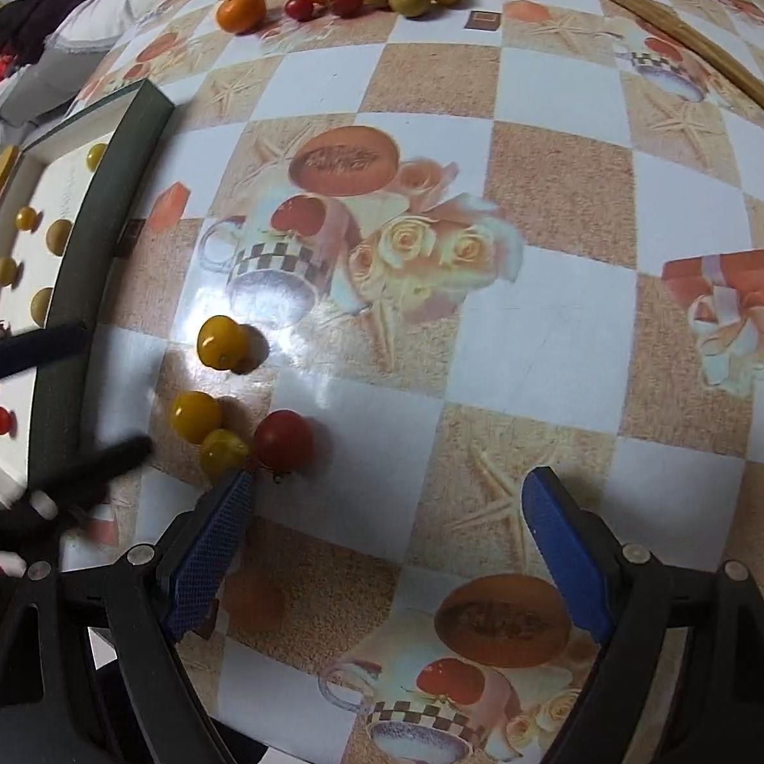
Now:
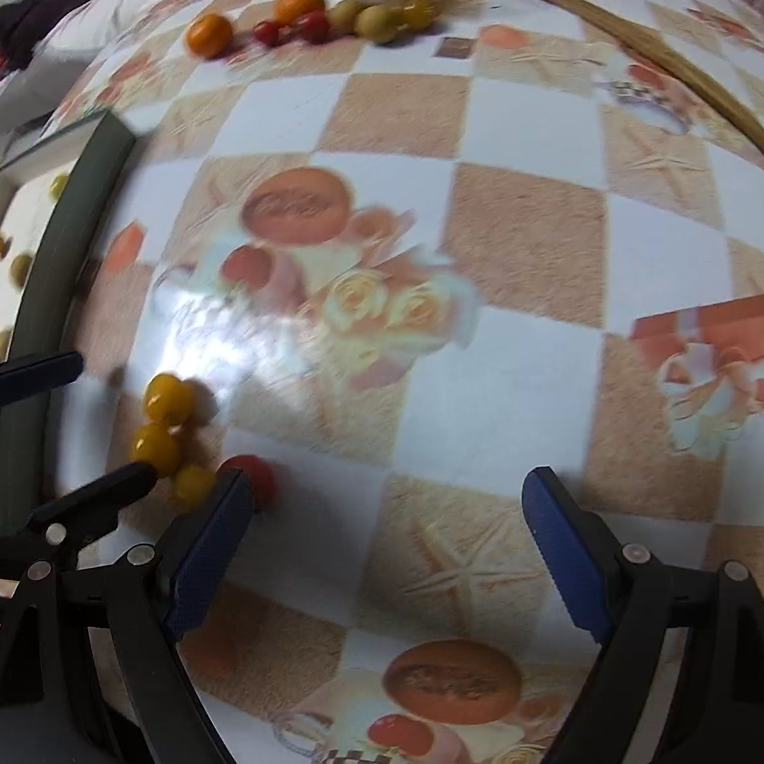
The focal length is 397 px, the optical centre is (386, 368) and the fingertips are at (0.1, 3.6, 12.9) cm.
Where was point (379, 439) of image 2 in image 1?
[435, 368]
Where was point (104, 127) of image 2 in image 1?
[142, 96]
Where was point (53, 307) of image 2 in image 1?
[94, 267]
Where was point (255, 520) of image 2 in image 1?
[307, 459]
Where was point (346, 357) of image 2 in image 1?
[400, 294]
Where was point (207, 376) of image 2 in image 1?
[260, 318]
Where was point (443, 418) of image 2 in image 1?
[494, 348]
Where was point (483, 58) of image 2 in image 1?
[510, 30]
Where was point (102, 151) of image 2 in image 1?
[140, 120]
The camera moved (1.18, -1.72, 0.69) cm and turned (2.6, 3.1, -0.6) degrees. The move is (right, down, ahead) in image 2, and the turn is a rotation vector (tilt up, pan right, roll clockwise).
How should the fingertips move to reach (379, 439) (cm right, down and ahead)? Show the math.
In image 1: (435, 368)
Lens distortion: small
Corrected for the turn = (435, 368) rotated by (-2.6, -3.1, 0.6) degrees = (413, 386)
Disparity in y = 386 - 439 = -53 px
Pixels from centre = 386 - 368 = 18 px
Depth = (focal length · move down - pixels from centre · move ahead) / disparity = (397 · (-1.72) - 18 · 0.69) / (-53) = (-682.84 - 12.42) / (-53) = -695.26 / (-53) = 13.1 cm
Right of the camera = (x - centre x) · depth / focal length = (379 - 386) · 13.1 / 397 = -0.2 cm
Down from the camera = (y - centre y) · depth / focal length = (439 - 368) · 13.1 / 397 = 2.3 cm
From the fingertips = (right, down, depth) - fingertips = (-0.2, 2.3, 13.1) - (0.1, 3.6, 12.9) = (-0.3, -1.3, 0.2) cm
If I closed now, would that point be between the fingertips? maybe
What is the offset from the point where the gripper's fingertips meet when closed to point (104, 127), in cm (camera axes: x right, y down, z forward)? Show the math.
In image 1: (142, 96)
Lens distortion: too large to triangulate
Depth by eye ≈ 16.3 cm
Right of the camera ≈ -17.4 cm
Down from the camera ≈ -14.9 cm
From the fingertips = (right, down, depth) - fingertips = (-17.4, -14.9, 16.3) - (0.1, 3.6, 12.9) = (-17.5, -18.5, 3.4) cm
If I closed now, would that point be between the fingertips? no
